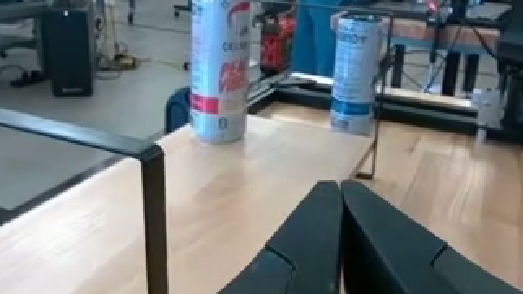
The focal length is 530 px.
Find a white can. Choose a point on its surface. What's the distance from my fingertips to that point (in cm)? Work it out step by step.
Where the fingertips would meet: at (343, 208), depth ≈ 11.0 cm
White can: at (220, 2), depth ≈ 49.4 cm
Ahead = object depth - fingertip depth = 49.4 - 11.0 = 38.4 cm
Right of the fingertips ≈ -8.0 cm
Down from the fingertips ≈ -12.5 cm
Total distance = √(ahead² + right² + down²) = √(38.4² + (-8.0)² + (-12.5)²) = 41.2 cm
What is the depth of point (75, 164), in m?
2.544
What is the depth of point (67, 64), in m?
3.515
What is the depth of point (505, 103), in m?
0.720
